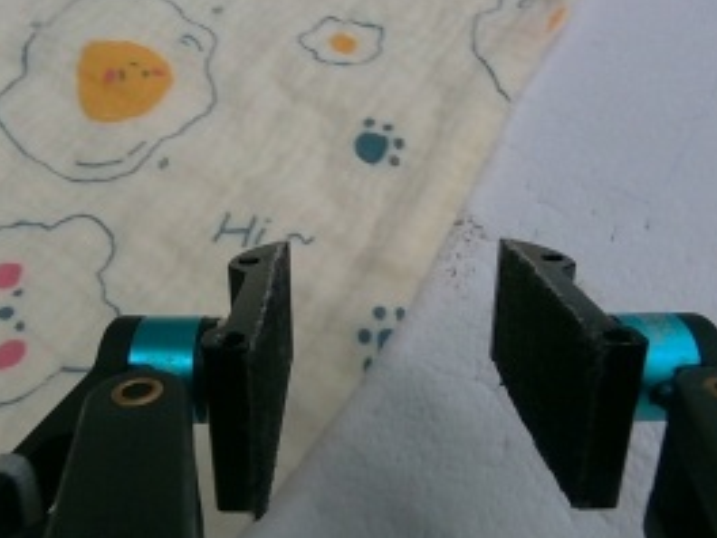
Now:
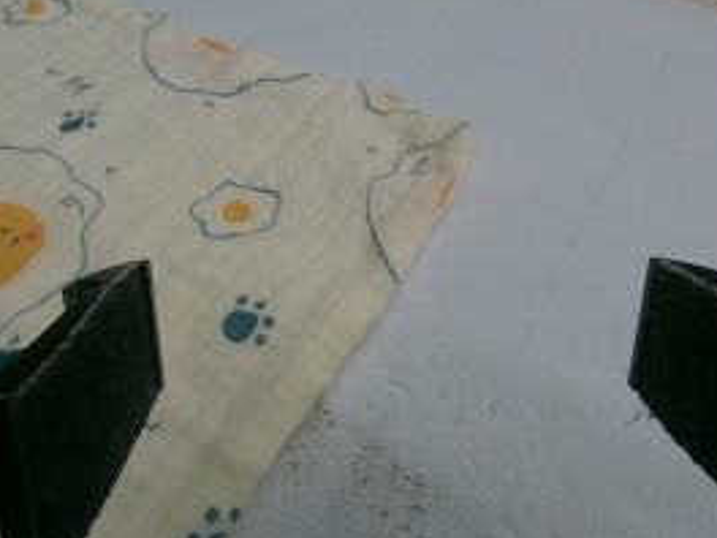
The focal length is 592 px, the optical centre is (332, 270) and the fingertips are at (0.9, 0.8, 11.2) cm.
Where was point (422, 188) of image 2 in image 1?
[529, 19]
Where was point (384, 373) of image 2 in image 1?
[532, 194]
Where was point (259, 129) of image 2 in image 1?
out of view
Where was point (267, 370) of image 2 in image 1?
[407, 188]
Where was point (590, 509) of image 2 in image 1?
out of view
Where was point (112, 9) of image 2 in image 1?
out of view
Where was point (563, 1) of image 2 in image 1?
out of view
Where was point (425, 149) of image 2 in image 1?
out of view
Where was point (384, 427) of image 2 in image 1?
[538, 241]
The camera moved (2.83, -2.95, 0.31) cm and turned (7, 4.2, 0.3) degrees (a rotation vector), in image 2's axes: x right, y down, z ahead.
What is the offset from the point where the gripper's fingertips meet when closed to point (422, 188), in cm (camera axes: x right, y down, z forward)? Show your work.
Same point in image 1: (529, 19)
Lens distortion: small
Without the rotation = (529, 19) rotated by (-7, -4.2, -0.3) degrees = (474, 104)
Shift in y = 104 − 188 = -84 px
Pixels from centre = 104 − 270 = -166 px
Depth = (focal length × move down − pixels from centre × move ahead) / shift = (592 × (-2.95) − (-166) × 0.31) / (-84) = (-1746.4 − (-51.46)) / (-84) = -1694.94 / (-84) = 20.2 cm
Right of the camera = (x − centre x) × depth / focal length = (422 − 332) × 20.2 / 592 = 3.1 cm
Down from the camera = (y − centre y) × depth / focal length = (188 − 270) × 20.2 / 592 = -2.8 cm
From the fingertips = (right, down, depth) − fingertips = (3.1, -2.8, 20.2) − (0.9, 0.8, 11.2) = (2.2, -3.6, 9.0) cm
Between the fingers? no
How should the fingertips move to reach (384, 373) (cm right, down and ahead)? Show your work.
Same point in image 1: (532, 194)
Lens distortion: small
Without the rotation = (532, 194) rotated by (-7, -4.2, -0.3) degrees = (483, 267)
Shift in y = 267 − 373 = -106 px
Pixels from centre = 267 − 270 = -3 px
Depth = (focal length × move down − pixels from centre × move ahead) / shift = (592 × (-2.95) − (-3) × 0.31) / (-106) = (-1746.4 − (-0.93)) / (-106) = -1745.47 / (-106) = 16.5 cm
Right of the camera = (x − centre x) × depth / focal length = (384 − 332) × 16.5 / 592 = 1.4 cm
Down from the camera = (y − centre y) × depth / focal length = (373 − 270) × 16.5 / 592 = 2.9 cm
From the fingertips = (right, down, depth) − fingertips = (1.4, 2.9, 16.5) − (0.9, 0.8, 11.2) = (0.5, 2.1, 5.3) cm
Between the fingers? no
